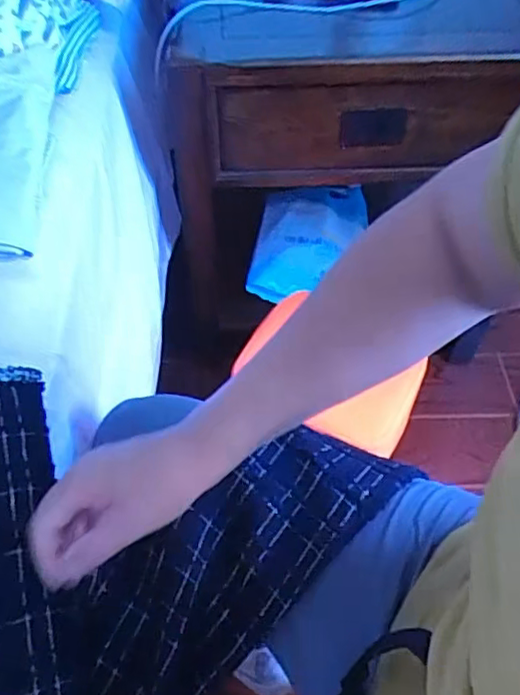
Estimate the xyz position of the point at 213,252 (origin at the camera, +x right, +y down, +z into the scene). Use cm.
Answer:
(-8.2, -16.4, 109.7)

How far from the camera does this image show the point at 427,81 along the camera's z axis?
0.83m

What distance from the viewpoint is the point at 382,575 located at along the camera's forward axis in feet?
1.48

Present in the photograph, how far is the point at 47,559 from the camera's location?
0.37m

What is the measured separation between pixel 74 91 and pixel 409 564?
2.324 ft

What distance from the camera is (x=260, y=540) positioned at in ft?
1.52

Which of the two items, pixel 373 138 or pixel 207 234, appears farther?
pixel 207 234

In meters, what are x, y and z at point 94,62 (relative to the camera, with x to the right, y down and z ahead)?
(-0.237, -0.405, 0.905)

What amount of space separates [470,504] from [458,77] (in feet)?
1.91

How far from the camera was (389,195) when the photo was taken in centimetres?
115.5

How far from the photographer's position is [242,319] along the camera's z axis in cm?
121.7

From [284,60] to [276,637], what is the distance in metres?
0.70

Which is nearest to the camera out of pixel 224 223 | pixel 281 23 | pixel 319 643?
pixel 319 643

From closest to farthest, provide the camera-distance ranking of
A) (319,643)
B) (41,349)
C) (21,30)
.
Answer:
(319,643) → (41,349) → (21,30)

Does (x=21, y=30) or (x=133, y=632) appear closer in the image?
(x=133, y=632)

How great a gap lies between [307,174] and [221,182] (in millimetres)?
131

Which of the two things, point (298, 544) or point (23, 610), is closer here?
point (23, 610)

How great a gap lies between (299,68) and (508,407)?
2.383 feet

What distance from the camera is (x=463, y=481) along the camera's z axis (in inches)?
43.27

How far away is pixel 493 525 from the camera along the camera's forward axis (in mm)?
241

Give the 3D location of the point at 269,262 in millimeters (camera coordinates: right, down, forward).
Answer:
(17, -157, 1178)

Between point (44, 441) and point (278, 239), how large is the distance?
2.780ft

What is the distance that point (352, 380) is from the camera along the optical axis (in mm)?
398
